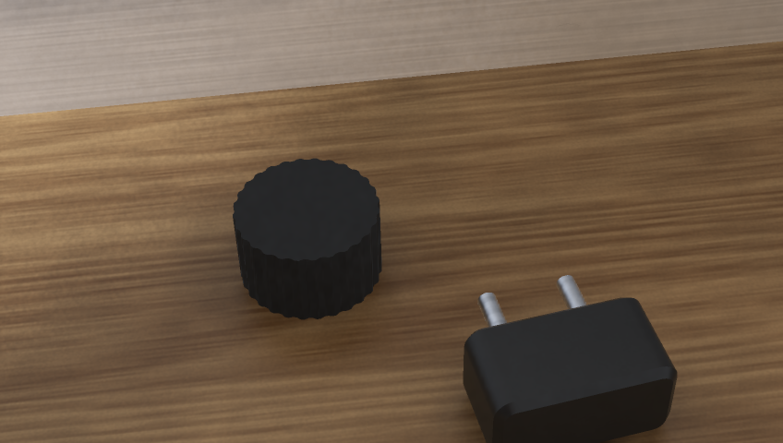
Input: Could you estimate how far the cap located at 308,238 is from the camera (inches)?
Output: 12.2 inches
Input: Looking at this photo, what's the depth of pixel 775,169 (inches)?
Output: 13.9 inches
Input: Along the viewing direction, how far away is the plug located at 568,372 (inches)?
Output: 11.0 inches
